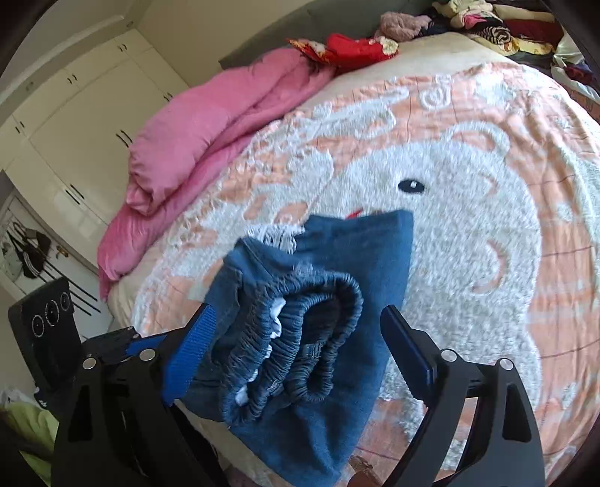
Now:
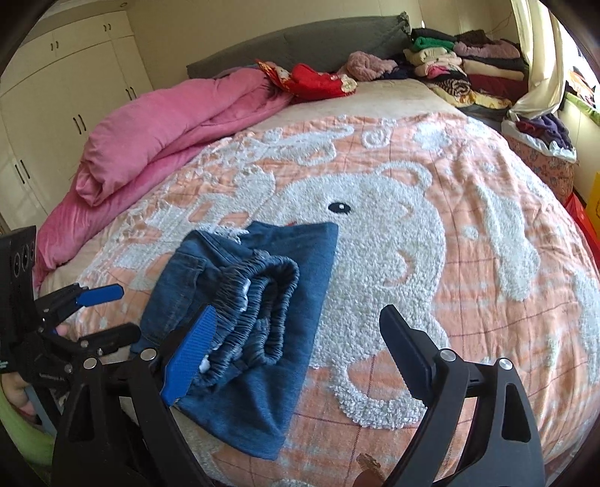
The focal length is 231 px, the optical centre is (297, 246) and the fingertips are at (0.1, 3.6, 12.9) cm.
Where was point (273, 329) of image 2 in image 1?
[325, 356]
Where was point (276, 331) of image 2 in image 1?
[328, 359]
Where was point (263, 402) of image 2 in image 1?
[319, 439]
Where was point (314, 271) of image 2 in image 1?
[386, 278]
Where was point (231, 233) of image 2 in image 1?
[285, 233]
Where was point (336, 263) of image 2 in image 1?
[415, 263]
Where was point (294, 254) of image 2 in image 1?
[360, 255]
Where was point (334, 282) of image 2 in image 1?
[413, 289]
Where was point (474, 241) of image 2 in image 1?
[570, 224]
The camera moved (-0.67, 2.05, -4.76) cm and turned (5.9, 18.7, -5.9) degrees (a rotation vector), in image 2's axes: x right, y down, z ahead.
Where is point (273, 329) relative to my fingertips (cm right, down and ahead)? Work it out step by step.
Match in image 1: (325, 356)
Lens distortion: too large to triangulate
Estimated depth ~ 17.5 cm
Right of the camera ~ -1.9 cm
Down from the camera ~ 6.6 cm
From the fingertips = (right, down, depth) - fingertips = (-1.9, 6.6, 17.5) - (0.1, 3.6, 12.9) = (-2.0, 3.0, 4.6) cm
Between the fingers? no
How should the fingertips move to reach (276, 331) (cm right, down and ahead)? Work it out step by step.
Match in image 1: (328, 359)
Lens distortion: too large to triangulate
Estimated depth ~ 17.3 cm
Right of the camera ~ -1.6 cm
Down from the camera ~ 6.7 cm
From the fingertips = (right, down, depth) - fingertips = (-1.6, 6.7, 17.3) - (0.1, 3.6, 12.9) = (-1.7, 3.1, 4.4) cm
Between the fingers? no
